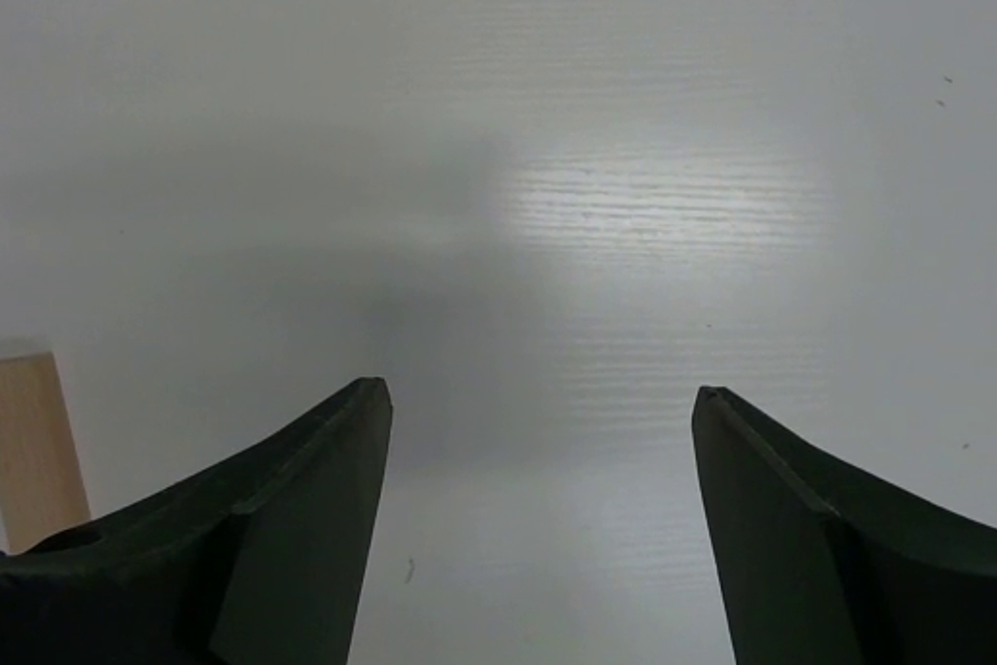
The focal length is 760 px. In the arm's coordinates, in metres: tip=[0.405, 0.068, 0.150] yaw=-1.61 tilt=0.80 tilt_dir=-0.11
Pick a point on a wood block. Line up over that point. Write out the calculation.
Wood block: at (18, 393)
Going straight down, the gripper lands at: (512, 319)
Error right in the picture ≈ -0.192 m
Error up in the picture ≈ -0.025 m
Picture right, in the arm's axes = (cos(yaw), sin(yaw)) = (cos(-1.61), sin(-1.61)) = (-0.039, -0.999)
Picture up, in the arm's axes = (-sin(yaw), cos(yaw)) = (0.999, -0.039)
Move = error right × picture right + error up × picture up = -0.192 × (-0.039, -0.999) + (-0.025) × (0.999, -0.039) = (-0.017, 0.193) m
Goal = tip + move = (0.405, 0.068) + (-0.017, 0.193) = (0.388, 0.261) m
Length of the move = √((-0.017)² + 0.193²) = 0.194 m
Lined up already (within 0.02 m)? 0.194 ≥ 0.02, so no
